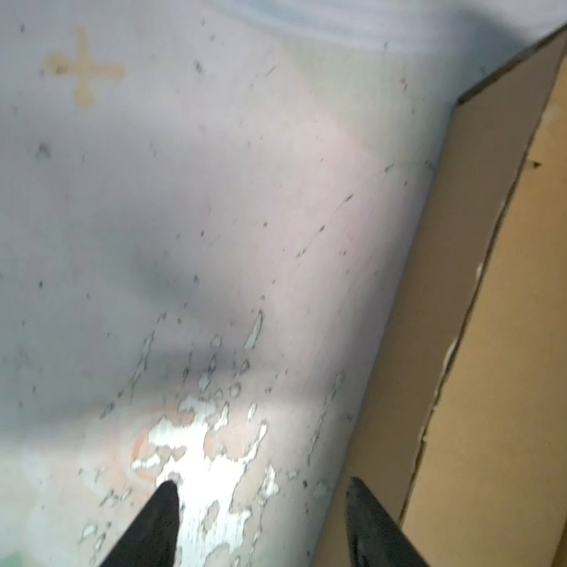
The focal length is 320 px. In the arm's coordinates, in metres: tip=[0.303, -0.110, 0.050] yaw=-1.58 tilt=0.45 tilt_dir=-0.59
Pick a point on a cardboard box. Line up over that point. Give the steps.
Cardboard box: pixel (536, 443)
Spot straight below the gripper: (229, 429)
Gap right in the image ≈ 0.157 m
Gap up in the image ≈ -0.020 m
Image right, in the arm's axes = (cos(yaw), sin(yaw)) = (cos(-1.58), sin(-1.58)) = (-0.009, -1.000)
Image up, in the arm's axes = (-sin(yaw), cos(yaw)) = (1.000, -0.009)
Move = gap right × image right + gap up × image up = 0.157 × (-0.009, -1.000) + (-0.020) × (1.000, -0.009) = (-0.021, -0.157) m
New position = tip + move = (0.303, -0.110) + (-0.021, -0.157) = (0.282, -0.267) m
Length of the move = √((-0.021)² + (-0.157)²) = 0.158 m
Lined up before the move (within 0.02 m)? 0.158 ≥ 0.02, so no
